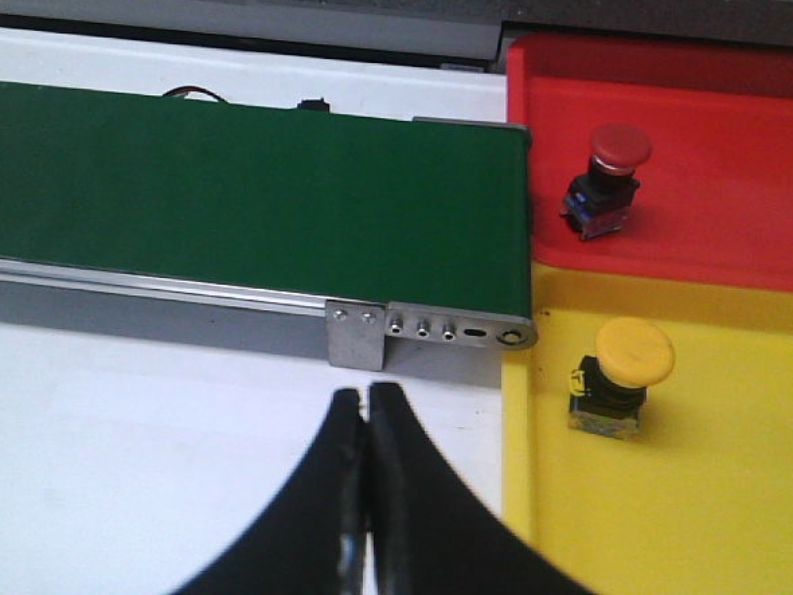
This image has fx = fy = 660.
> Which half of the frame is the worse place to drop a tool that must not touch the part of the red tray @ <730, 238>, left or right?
Right.
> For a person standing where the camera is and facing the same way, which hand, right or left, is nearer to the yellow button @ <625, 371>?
Right.
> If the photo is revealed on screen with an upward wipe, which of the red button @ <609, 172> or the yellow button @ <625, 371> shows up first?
The yellow button.
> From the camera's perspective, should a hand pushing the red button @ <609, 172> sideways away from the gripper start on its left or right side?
Left.
